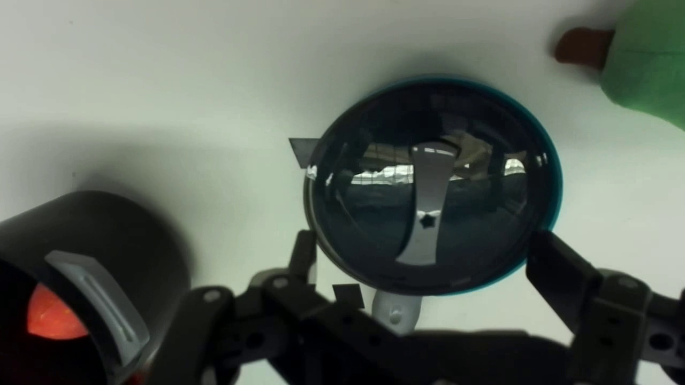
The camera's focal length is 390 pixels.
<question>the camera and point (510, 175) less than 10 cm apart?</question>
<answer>No</answer>
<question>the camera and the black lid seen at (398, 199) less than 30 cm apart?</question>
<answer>Yes</answer>
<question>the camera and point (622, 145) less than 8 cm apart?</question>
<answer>No</answer>
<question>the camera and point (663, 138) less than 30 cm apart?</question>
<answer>Yes</answer>
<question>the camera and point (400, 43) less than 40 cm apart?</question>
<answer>Yes</answer>
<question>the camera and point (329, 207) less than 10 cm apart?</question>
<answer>No</answer>
